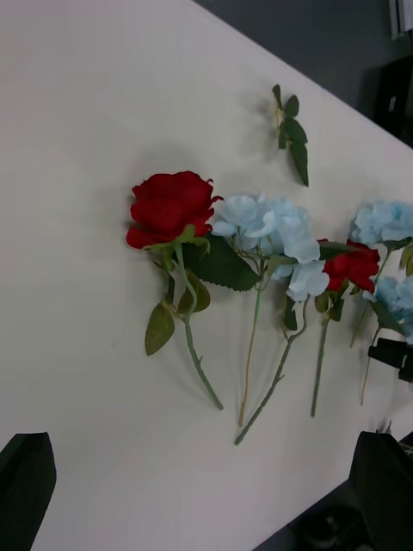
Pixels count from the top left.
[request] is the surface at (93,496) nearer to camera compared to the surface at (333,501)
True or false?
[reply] true
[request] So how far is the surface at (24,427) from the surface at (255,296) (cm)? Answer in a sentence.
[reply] It's about 30.4 centimetres.
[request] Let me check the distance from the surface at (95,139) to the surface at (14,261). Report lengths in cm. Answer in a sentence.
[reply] I get 12.9 centimetres.
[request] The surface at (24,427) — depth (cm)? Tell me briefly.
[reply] Looks like 29.4 centimetres.
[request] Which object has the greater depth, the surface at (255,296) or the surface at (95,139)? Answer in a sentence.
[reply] That's the surface at (255,296).
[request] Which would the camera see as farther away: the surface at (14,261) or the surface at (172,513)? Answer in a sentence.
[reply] The more distant is the surface at (172,513).
